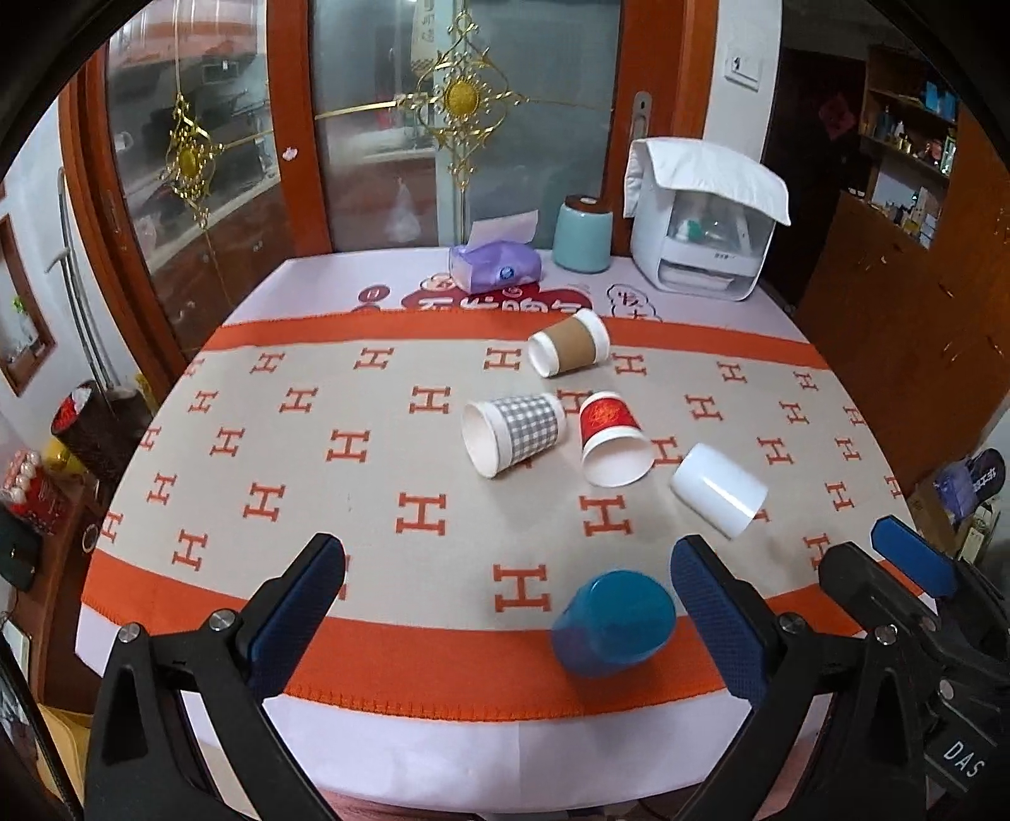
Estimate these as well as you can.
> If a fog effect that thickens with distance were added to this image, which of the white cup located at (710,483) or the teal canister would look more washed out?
The teal canister.
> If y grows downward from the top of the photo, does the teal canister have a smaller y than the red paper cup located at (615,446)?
Yes.
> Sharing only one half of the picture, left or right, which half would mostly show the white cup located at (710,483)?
Right.
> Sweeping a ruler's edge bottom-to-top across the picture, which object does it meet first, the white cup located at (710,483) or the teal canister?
The white cup.
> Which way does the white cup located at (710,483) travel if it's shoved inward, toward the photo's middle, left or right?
Left.
